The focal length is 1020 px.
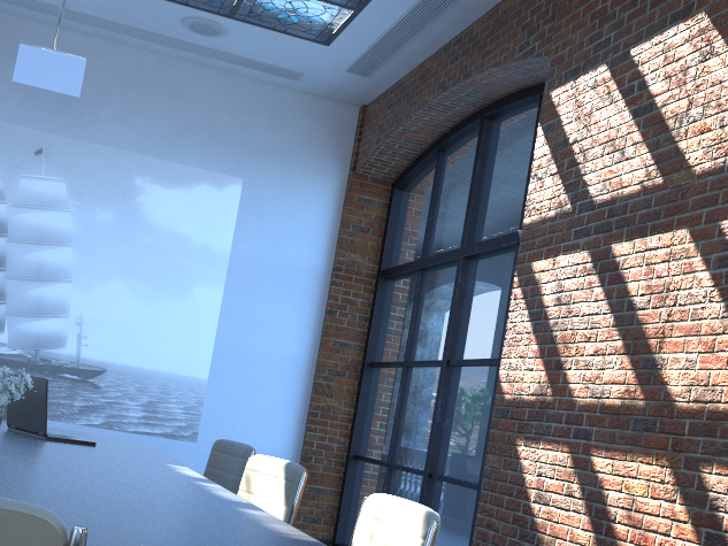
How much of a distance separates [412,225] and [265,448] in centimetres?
234

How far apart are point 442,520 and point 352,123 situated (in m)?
3.96

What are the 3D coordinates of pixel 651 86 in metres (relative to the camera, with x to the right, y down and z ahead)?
(1.31, -0.85, 4.79)

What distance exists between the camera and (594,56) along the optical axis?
212 inches

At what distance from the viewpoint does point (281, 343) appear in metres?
9.03

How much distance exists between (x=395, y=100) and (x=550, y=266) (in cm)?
362

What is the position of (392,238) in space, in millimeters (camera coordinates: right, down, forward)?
(258, -306, 9264)

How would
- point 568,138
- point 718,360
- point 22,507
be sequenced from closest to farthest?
point 22,507 → point 718,360 → point 568,138

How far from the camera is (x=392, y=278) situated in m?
9.11

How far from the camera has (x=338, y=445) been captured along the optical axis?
29.5ft

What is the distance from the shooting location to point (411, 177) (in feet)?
29.8

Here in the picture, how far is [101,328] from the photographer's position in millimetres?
8541

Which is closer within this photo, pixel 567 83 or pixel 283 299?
pixel 567 83

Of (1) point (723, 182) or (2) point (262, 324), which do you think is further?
(2) point (262, 324)

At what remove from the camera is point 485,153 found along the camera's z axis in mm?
7675

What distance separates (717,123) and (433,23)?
3455mm

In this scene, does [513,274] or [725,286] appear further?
[513,274]

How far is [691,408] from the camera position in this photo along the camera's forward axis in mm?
3970

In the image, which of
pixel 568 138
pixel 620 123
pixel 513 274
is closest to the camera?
pixel 620 123

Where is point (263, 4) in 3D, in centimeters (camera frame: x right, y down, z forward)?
(-73, -194, 755)

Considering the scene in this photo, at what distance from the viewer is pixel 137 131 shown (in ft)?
28.9

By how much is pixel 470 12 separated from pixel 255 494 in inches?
162

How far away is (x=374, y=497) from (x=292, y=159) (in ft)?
21.3
